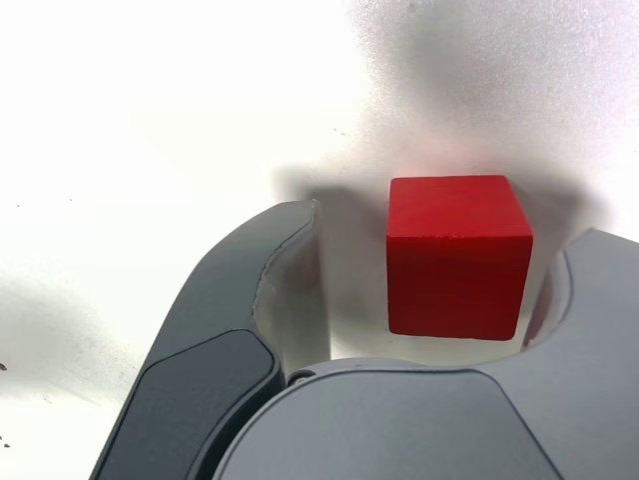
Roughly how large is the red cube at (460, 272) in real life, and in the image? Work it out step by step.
True size ≈ 5.5 cm
Endpoints: (460, 176), (460, 338)
Size in pixels = 338 - 176 = 162 px
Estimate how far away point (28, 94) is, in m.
0.157
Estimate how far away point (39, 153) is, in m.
0.172
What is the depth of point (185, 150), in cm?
15.6
